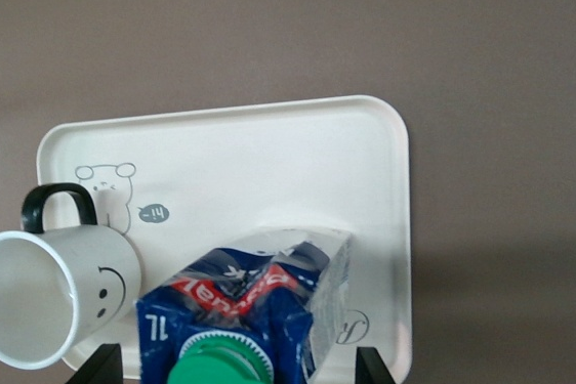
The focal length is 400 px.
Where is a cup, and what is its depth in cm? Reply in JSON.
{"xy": [42, 288], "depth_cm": 33.7}
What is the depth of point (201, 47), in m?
0.315
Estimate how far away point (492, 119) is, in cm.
26.8
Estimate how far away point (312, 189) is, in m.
0.300
